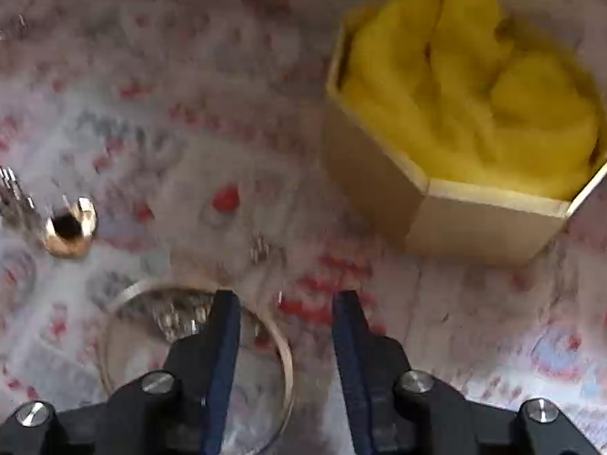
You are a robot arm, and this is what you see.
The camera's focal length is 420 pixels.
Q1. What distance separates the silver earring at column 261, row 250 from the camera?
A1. 15 centimetres.

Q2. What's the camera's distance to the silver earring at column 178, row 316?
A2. 13 centimetres.

